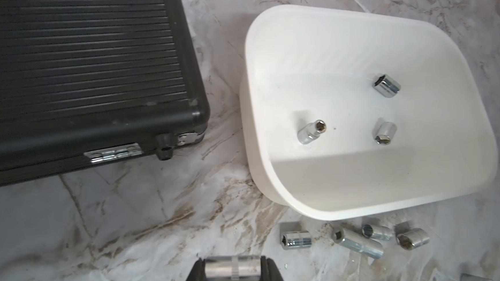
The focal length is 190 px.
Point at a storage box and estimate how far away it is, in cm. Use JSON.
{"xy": [350, 190], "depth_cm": 21.1}
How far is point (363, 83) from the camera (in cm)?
24.7
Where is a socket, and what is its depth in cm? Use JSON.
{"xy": [221, 275], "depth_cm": 8.6}
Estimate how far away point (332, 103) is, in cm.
23.1
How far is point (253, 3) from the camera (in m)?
0.238
